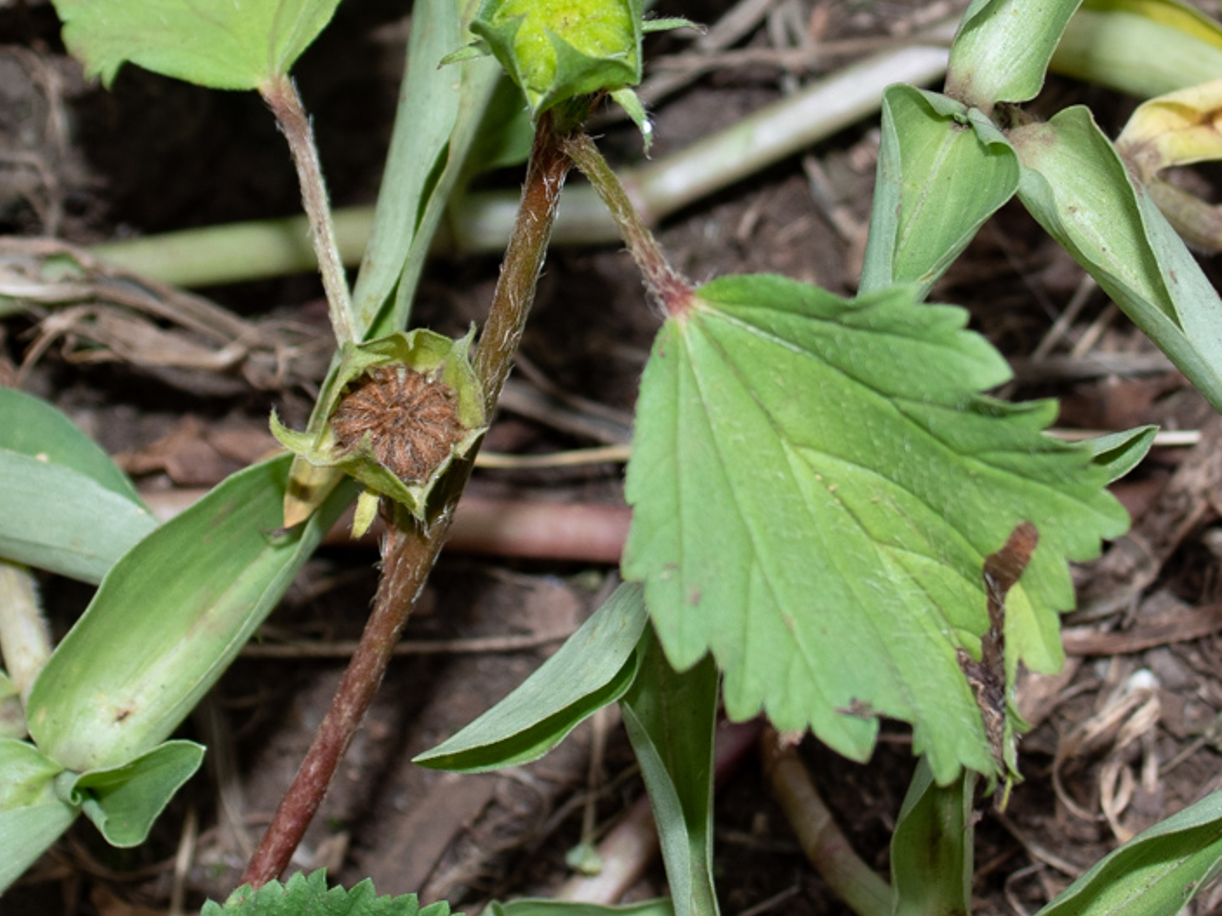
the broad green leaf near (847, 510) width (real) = 26 mm.
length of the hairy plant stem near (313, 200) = 15 mm.
